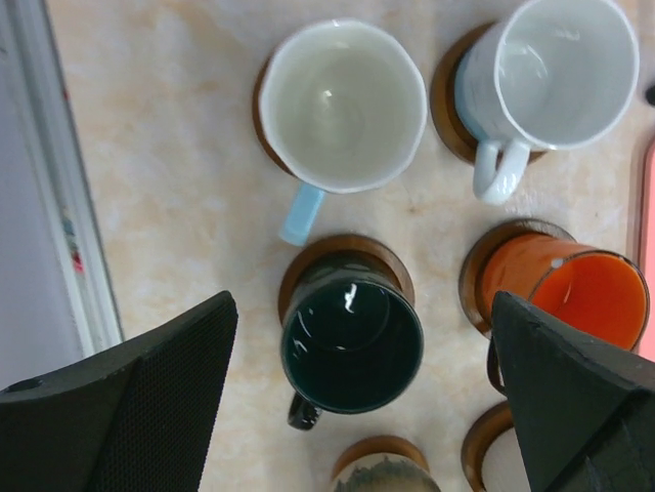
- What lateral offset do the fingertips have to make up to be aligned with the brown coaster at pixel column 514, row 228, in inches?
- Right 4.8in.
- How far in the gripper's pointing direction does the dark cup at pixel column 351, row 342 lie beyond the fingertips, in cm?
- 8.7cm.
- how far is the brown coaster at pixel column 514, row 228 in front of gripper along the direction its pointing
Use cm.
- 16.1cm.
